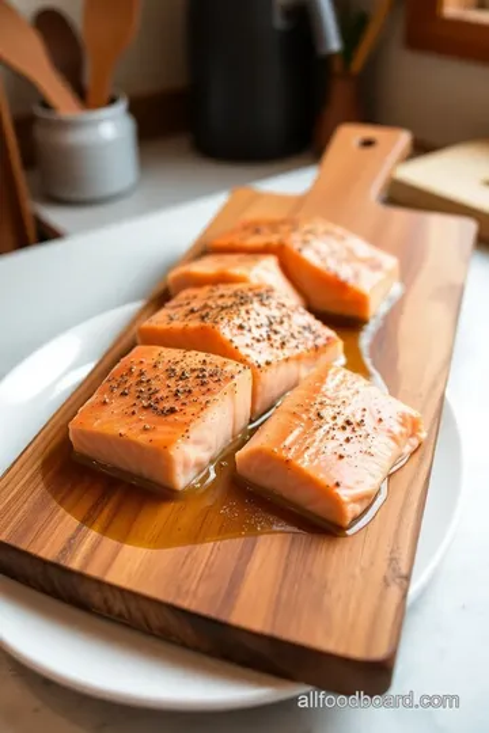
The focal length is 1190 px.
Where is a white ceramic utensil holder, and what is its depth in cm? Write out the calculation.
Location: (86, 152)
Endpoints: (37, 158), (136, 147)
Apparent size = sqrt((136 - 37)^2 + (158 - 147)^2) = 100 px
Actual size: about 10.9 cm
Distance from the camera = focal length * actual size / apparent size = 1190 * 10.9 / 100 = 129.7 cm
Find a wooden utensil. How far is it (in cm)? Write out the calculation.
Location: (61, 45)
Endpoints: (45, 8), (82, 95)
Apparent size = sqrt((82 - 45)^2 + (95 - 8)^2) = 95 px
Actual size: about 10.6 cm
Distance from the camera = focal length * actual size / apparent size = 1190 * 10.6 / 95 = 132.8 cm
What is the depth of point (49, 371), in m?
0.952
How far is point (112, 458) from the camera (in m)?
0.859
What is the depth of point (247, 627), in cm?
76.4
